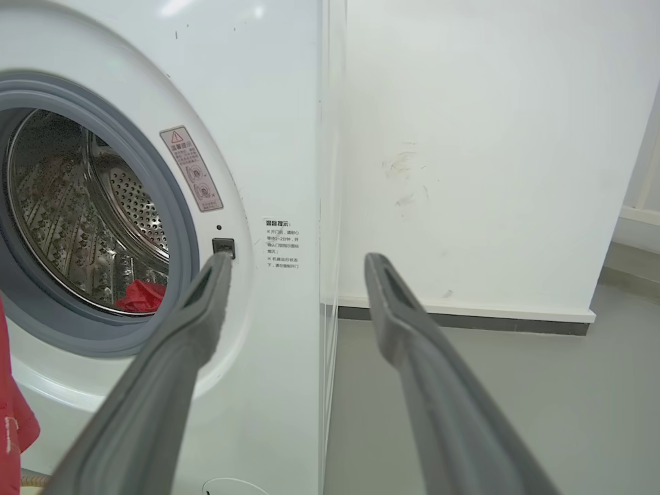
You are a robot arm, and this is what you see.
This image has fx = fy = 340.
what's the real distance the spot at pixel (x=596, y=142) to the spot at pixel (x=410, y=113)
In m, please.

0.414

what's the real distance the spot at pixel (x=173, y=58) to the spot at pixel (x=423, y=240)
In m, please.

0.777

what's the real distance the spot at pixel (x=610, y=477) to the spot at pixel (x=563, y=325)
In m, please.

0.426

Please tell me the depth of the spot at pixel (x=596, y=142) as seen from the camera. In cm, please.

80.1

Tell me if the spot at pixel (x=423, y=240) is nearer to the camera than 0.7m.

no

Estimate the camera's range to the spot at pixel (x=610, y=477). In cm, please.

62.5

